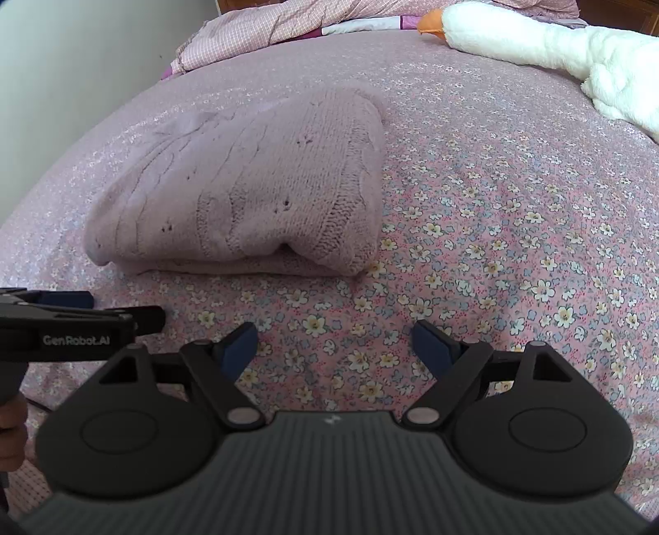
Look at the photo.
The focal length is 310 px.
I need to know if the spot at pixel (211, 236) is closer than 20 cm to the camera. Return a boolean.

true

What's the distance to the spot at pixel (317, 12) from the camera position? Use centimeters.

82.8

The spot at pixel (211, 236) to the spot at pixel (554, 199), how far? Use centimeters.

24.5

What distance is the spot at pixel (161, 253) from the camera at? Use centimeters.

17.2

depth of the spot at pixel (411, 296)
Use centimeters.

16.2

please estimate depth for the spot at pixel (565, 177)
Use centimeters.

20.9

